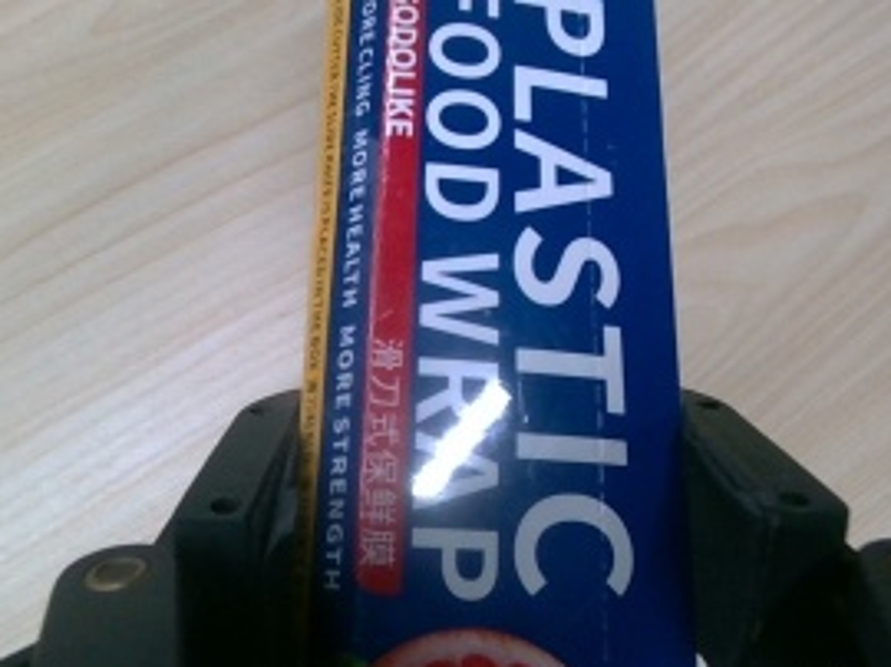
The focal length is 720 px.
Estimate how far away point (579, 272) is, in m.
0.095
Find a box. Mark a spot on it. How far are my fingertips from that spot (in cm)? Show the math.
Where the fingertips would meet: at (470, 444), depth ≈ 11.4 cm
Box: at (503, 655), depth ≈ 7.9 cm
Forward = object depth − fingertip depth = 7.9 − 11.4 = -3.5 cm
Right of the fingertips ≈ 0.1 cm
Down from the fingertips ≈ 2.1 cm
Straight-line distance = √(forward² + right² + down²) = √((-3.5)² + 0.1² + 2.1²) = 4.1 cm
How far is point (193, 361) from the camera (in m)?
0.221
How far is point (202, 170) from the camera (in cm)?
22.5
